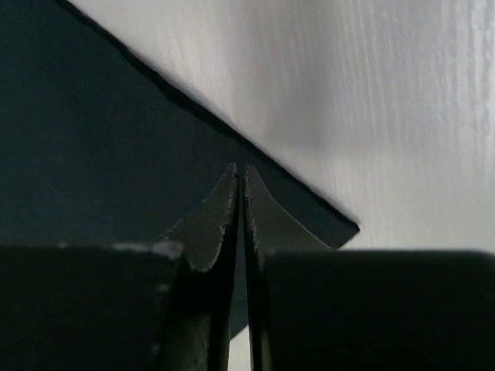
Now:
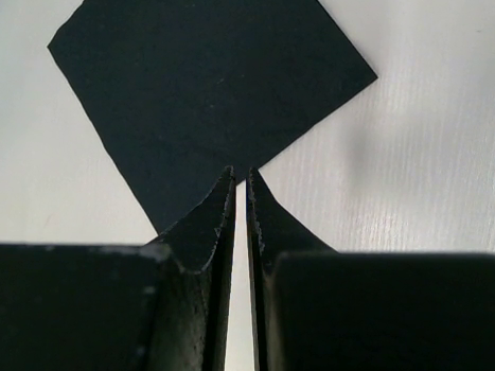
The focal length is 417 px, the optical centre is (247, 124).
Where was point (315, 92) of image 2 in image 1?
hidden
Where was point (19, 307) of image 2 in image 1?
on the gripper
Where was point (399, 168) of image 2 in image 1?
hidden
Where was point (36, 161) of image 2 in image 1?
out of view
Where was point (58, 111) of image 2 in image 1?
out of view
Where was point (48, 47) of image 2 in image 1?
out of view
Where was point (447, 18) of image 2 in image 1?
[443, 135]
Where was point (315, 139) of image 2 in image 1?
hidden
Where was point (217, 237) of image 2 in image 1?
on the gripper
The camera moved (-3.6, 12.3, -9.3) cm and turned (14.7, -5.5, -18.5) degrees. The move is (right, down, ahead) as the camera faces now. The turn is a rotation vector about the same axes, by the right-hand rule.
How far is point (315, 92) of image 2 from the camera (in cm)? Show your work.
Same point in image 1: hidden, so can't triangulate
Depth by eye ~ 26.1 cm
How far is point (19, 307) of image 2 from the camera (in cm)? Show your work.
Same point in image 1: it moves with the camera, so can't triangulate
Depth by eye ~ 3.1 cm
